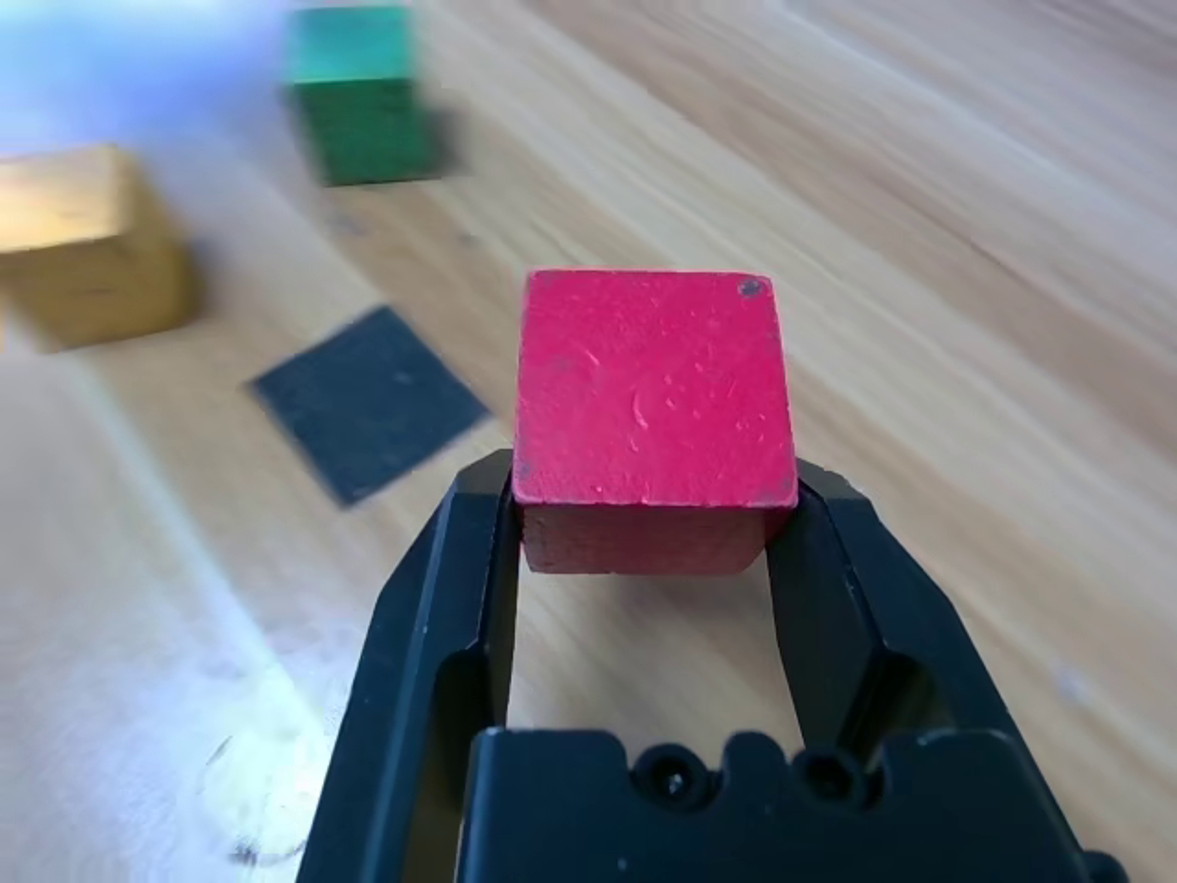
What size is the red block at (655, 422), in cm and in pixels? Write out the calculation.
Actual size ~ 5.0 cm
Opposite edges: (655, 273), (655, 573)
Apparent size = 573 - 273 = 300 px
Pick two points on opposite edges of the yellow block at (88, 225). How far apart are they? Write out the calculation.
Actual size ~ 5.4 cm
Opposite edges: (78, 150), (105, 340)
Apparent size = sqrt((105 - 78)**2 + (340 - 150)**2) = 192 px
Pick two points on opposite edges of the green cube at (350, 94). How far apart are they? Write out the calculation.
Actual size ~ 3.8 cm
Opposite edges: (296, 103), (414, 85)
Apparent size = sqrt((414 - 296)**2 + (103 - 85)**2) = 119 px
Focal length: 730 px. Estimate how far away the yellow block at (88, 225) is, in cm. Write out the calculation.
Depth = focal length * actual size / apparent size = 730 * 5.4 / 192 = 20.5 cm
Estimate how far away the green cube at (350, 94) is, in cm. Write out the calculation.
Depth = focal length * actual size / apparent size = 730 * 3.8 / 119 = 23.3 cm
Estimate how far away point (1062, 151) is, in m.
0.29
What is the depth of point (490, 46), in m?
0.31
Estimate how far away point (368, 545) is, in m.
0.19
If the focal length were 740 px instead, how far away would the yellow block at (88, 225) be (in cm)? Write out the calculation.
Depth = focal length * actual size / apparent size = 740 * 5.4 / 192 = 20.8 cm
